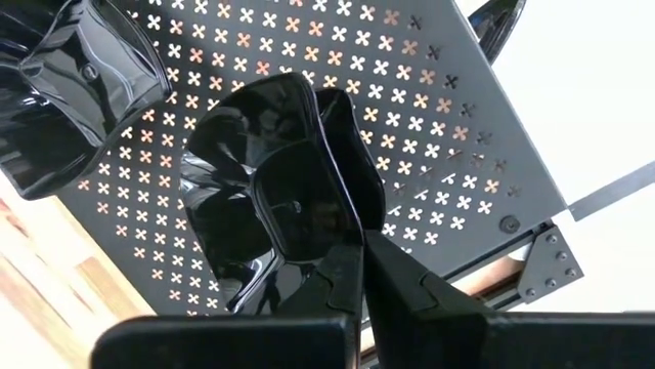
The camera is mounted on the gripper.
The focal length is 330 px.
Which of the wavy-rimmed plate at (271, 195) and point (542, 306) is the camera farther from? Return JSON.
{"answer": "point (542, 306)"}
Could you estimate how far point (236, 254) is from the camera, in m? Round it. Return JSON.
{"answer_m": 0.13}
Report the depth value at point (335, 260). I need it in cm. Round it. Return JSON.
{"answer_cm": 8}
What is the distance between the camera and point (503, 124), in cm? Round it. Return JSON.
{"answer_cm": 16}
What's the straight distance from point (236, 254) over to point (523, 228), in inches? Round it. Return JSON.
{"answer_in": 6}
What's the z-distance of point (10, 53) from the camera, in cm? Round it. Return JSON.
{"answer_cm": 15}
